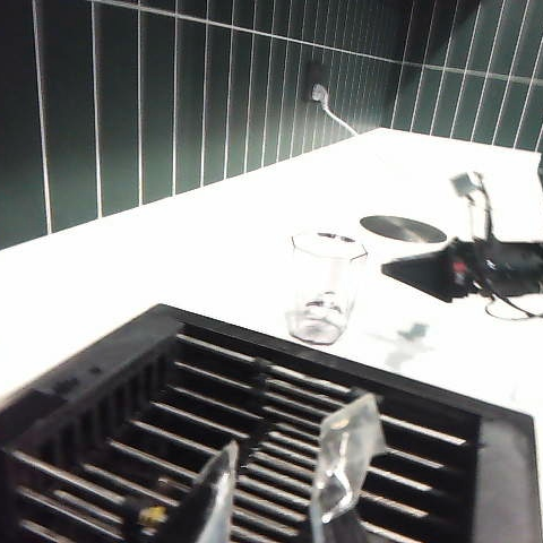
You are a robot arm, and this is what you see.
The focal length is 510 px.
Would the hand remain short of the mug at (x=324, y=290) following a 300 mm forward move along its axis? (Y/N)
Y
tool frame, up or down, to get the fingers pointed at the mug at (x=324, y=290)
down
